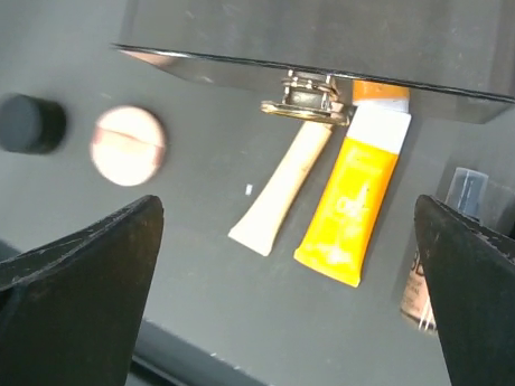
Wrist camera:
(1) How far laterally do the gripper fingers have to travel to be aligned with the bottle seen at (415, 300)?
Solution: 7.1 centimeters right
(2) aligned with the beige tube seen at (288, 186) within 4.7 centimeters? Write 1 for yes and 0 for no.
Solution: 0
(3) Guess how far the gold knob seen at (305, 96) is from the lens.
Solution: 19.5 centimeters
(4) What's the horizontal offset of the gold knob seen at (305, 96) from the tool tip in this view?
Solution: 0.7 centimeters right
(5) How far forward of the tool tip is the bottle seen at (415, 300), along the tool axis?
Solution: 1.3 centimeters
(6) Along the line the hand is pointing, how far ahead of the fingertips does the beige tube seen at (288, 186) lie?
Solution: 8.8 centimeters
